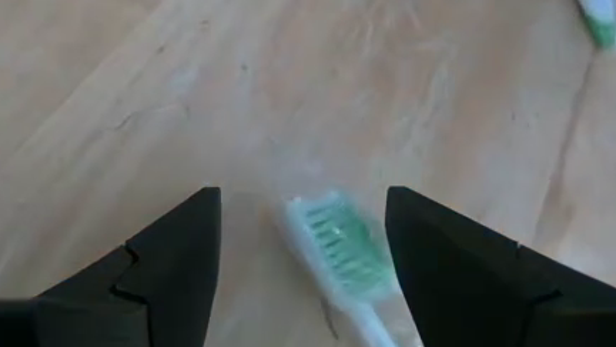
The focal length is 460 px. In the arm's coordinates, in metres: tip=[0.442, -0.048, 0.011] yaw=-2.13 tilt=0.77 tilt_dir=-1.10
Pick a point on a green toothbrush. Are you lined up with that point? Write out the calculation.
Green toothbrush: pixel (345, 260)
Going straight down, the gripper lands at: (290, 205)
Error right in the image ≈ 0.014 m
Error up in the image ≈ -0.013 m
Image right, in the arm's axes = (cos(yaw), sin(yaw)) = (cos(-2.13), sin(-2.13)) = (-0.531, -0.848)
Image up, in the arm's axes = (-sin(yaw), cos(yaw)) = (0.848, -0.531)
Move = error right · image right + error up · image up = 0.014 · (-0.531, -0.848) + (-0.013) · (0.848, -0.531) = (-0.018, -0.005) m
New position = tip + move = (0.442, -0.048) + (-0.018, -0.005) = (0.424, -0.053) m
Distance to move = √((-0.018)² + (-0.005)²) = 0.019 m
Lined up (within 0.02 m)? 0.019 < 0.02, so yes
